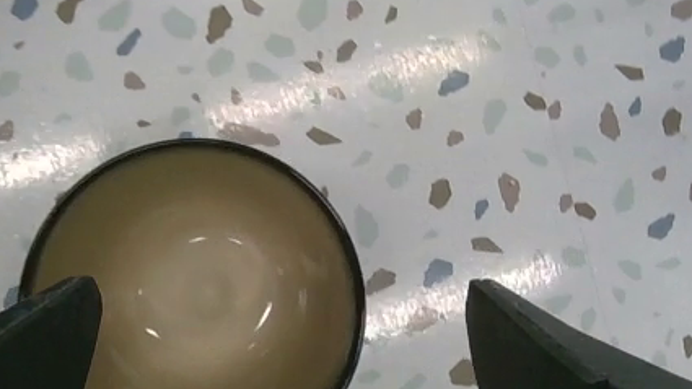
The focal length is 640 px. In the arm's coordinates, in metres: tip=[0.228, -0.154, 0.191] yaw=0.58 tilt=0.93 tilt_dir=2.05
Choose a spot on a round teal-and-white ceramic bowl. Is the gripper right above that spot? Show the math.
Round teal-and-white ceramic bowl: at (194, 311)
Spot straight below the gripper: (255, 268)
Error right in the picture ≈ -0.026 m
Error up in the picture ≈ -0.019 m
Picture right, in the arm's axes = (cos(yaw), sin(yaw)) = (cos(0.58), sin(0.58)) = (0.836, 0.548)
Picture up, in the arm's axes = (-sin(yaw), cos(yaw)) = (-0.548, 0.836)
Move = error right · picture right + error up · picture up = -0.026 · (0.836, 0.548) + (-0.019) · (-0.548, 0.836) = (-0.011, -0.030) m
New position = tip + move = (0.228, -0.154) + (-0.011, -0.030) = (0.217, -0.184) m
Distance to move = √((-0.011)² + (-0.030)²) = 0.032 m
Lined up (within 0.02 m)? 0.032 ≥ 0.02, so no
